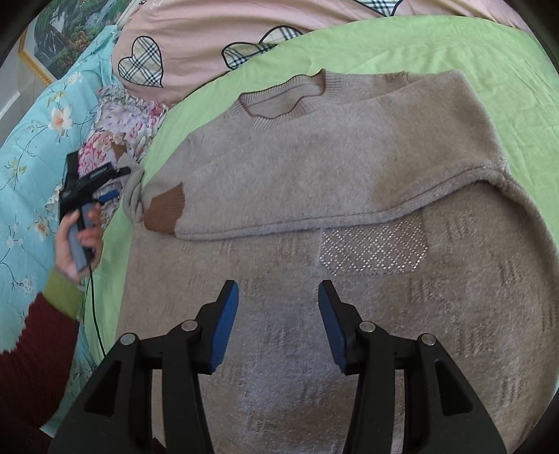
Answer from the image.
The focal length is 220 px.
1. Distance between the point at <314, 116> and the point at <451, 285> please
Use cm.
20.3 centimetres
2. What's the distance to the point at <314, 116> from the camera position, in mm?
207 millimetres
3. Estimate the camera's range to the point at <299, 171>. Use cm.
18.6 centimetres
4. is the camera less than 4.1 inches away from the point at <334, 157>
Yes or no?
No
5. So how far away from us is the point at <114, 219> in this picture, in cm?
44.3 centimetres
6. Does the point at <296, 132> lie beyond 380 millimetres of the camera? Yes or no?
No
